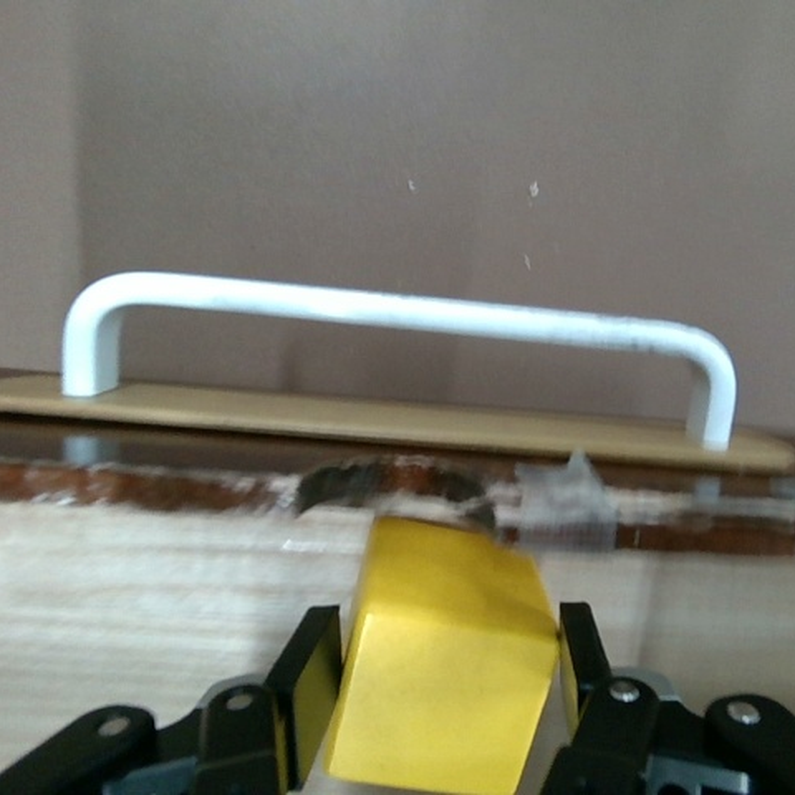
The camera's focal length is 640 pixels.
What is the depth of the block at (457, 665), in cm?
14.4
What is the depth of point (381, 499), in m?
0.13
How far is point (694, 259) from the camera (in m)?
0.30
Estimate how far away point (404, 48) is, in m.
0.27
